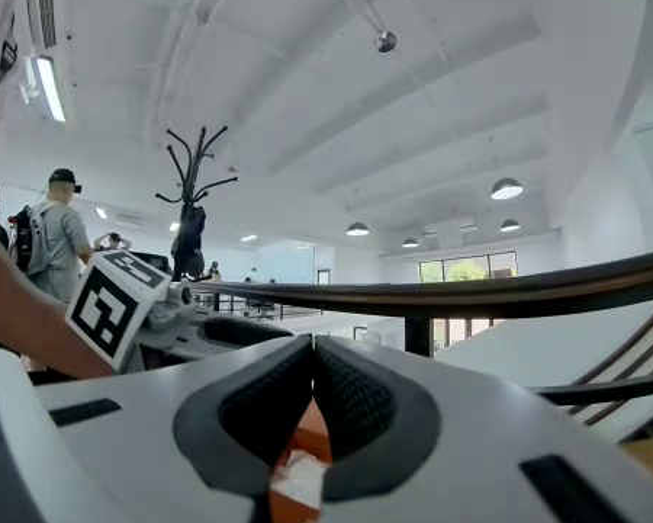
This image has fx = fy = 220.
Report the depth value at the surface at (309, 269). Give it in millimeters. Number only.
7570
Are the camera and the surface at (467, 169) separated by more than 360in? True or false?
false
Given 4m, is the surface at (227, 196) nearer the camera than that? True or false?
false
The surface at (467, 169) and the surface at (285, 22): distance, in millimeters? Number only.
5224
